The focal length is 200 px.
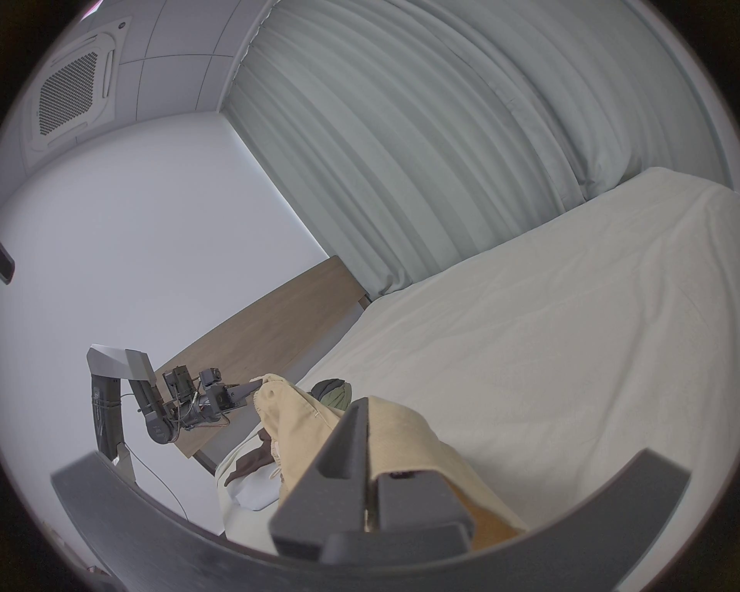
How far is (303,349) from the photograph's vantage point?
3.631ft

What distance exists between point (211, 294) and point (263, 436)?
0.837 m

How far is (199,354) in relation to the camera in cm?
74.8

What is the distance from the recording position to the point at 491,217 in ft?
2.924

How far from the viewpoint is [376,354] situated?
734mm

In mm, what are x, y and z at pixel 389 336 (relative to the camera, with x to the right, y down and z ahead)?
(82, 162, 811)

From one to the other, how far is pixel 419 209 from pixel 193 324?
138.7cm

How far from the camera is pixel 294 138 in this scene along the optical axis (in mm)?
1149

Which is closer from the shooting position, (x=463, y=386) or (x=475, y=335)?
(x=463, y=386)

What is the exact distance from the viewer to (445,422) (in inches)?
12.06

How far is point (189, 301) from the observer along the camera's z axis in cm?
85.4

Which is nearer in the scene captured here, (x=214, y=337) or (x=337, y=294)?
(x=214, y=337)

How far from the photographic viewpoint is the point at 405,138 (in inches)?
34.33

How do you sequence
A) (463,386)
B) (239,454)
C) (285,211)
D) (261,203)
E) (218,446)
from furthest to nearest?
(285,211)
(261,203)
(218,446)
(239,454)
(463,386)

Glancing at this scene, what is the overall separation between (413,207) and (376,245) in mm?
374

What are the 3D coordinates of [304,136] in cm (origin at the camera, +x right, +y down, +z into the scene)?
(-45.0, -109.9, 110.5)

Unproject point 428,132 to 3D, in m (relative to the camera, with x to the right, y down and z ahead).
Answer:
(0.297, -0.828, 0.810)

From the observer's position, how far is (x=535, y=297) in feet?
1.348

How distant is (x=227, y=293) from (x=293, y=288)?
0.398 m

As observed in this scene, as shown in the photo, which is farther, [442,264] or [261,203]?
[261,203]

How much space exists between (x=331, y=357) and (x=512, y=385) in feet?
2.826

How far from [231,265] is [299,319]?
0.548 m

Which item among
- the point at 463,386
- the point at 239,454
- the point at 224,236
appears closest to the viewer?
the point at 463,386
